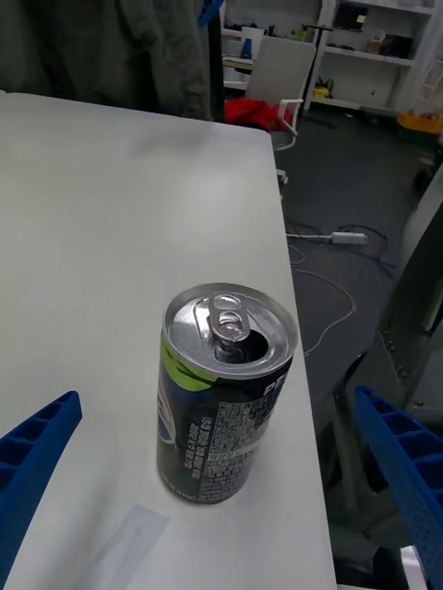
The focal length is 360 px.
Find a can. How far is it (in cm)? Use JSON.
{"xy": [223, 365], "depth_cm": 12.4}
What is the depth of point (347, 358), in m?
1.45
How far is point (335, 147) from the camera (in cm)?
385.7
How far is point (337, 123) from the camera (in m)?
4.75
